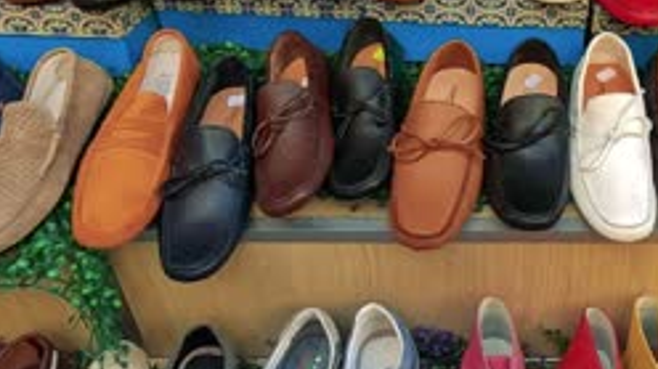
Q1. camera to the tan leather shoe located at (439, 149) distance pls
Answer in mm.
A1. It's about 1231 mm away.

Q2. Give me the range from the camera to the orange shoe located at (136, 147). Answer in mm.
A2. Roughly 1227 mm.

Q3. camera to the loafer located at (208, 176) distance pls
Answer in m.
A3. Around 1.203 m.

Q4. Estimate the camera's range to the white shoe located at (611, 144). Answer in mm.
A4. The depth is 1247 mm.

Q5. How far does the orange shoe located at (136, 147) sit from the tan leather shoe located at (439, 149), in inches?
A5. ~13.6 in

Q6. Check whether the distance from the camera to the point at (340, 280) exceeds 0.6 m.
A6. yep

